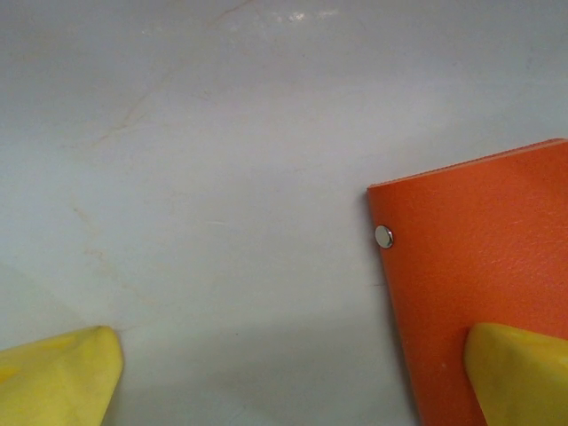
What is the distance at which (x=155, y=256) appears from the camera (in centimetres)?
9.5

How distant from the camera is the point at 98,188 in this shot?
0.092 metres

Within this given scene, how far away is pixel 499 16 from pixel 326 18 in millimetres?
54

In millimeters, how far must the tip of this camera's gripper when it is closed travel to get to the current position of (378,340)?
28

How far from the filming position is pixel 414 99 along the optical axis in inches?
4.03

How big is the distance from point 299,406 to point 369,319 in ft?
0.106

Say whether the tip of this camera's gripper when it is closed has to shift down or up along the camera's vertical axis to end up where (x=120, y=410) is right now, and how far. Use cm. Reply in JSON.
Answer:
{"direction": "down", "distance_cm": 1.9}

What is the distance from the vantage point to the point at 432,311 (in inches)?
3.63

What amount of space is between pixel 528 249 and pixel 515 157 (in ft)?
0.079

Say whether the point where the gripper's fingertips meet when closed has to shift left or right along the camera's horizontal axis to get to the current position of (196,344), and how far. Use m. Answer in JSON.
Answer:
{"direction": "left", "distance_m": 0.026}

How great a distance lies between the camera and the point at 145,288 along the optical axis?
94 mm

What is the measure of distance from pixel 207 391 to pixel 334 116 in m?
0.086

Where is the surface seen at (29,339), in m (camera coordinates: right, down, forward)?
(-0.067, 0.034, 0.091)

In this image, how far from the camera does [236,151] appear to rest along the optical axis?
97mm

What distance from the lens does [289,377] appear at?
10.0 centimetres

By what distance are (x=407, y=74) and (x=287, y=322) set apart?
8.0 centimetres

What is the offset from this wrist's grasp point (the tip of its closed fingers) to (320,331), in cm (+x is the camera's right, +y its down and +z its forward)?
(0.9, 0.0, 0.7)

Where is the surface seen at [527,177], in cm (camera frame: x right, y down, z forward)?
(6.1, -0.9, 8.7)

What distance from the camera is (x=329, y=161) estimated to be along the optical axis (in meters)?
0.100

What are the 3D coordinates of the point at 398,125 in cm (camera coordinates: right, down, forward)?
(3.3, -2.5, 10.2)

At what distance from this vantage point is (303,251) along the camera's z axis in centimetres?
10.0

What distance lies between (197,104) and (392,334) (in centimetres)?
8.7
